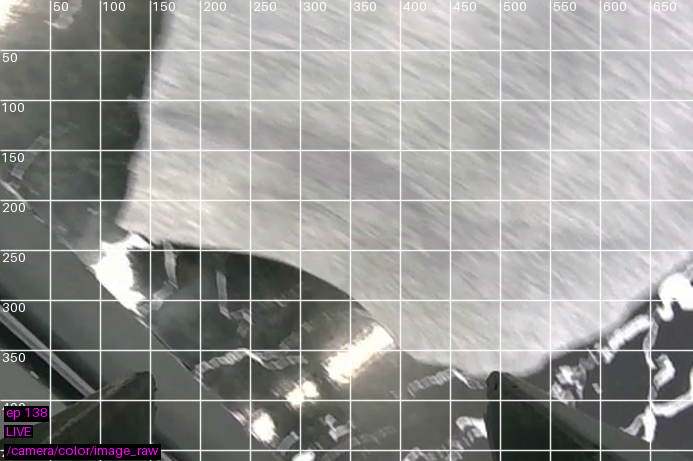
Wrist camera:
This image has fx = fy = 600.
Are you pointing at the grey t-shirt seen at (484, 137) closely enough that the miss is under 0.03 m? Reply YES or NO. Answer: NO
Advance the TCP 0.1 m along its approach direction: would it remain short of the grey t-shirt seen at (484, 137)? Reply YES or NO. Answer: NO
